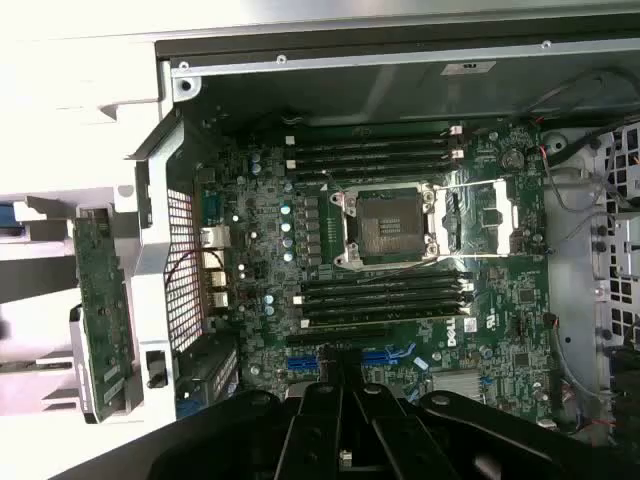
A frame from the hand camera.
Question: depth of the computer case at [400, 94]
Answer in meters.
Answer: 0.281 meters.

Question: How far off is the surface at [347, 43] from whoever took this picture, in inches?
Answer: 7.8 inches.

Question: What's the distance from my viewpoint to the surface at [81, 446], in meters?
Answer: 0.366 meters.

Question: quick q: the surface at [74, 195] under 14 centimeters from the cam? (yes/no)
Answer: No.

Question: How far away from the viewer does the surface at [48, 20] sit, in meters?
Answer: 0.198 meters.

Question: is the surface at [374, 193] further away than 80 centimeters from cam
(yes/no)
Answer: No.

